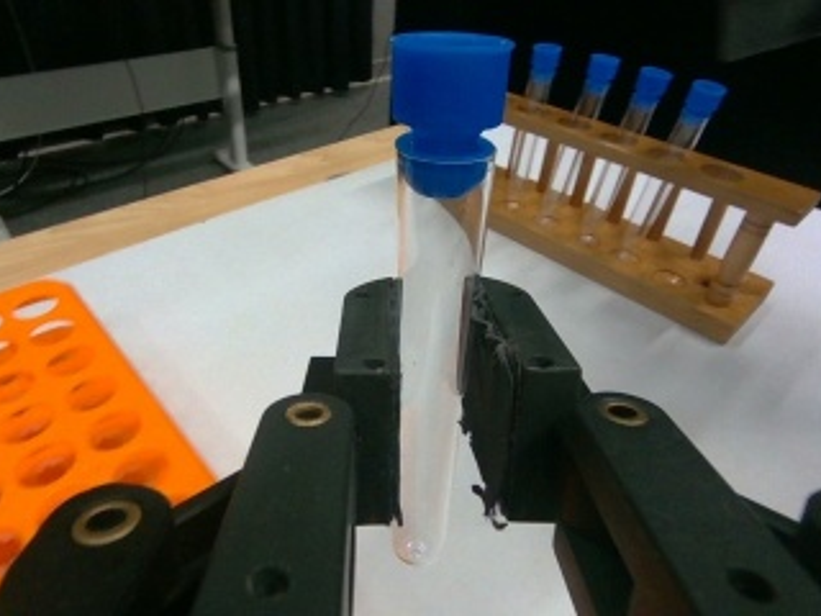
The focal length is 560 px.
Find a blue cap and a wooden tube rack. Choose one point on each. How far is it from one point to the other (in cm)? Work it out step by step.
Blue cap: at (547, 52), depth ~ 33.2 cm
Wooden tube rack: at (701, 288), depth ~ 33.5 cm
Difference across the image ~ 17.0 cm
Depth difference = 33.5 - 33.2 = 0.3 cm
Distance = sqrt(difference across the image**2 + depth difference**2) = sqrt(17.0**2 + 0.3**2) = 17.0 cm
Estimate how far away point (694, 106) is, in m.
0.29
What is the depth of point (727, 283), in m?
0.32
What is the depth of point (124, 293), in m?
0.33
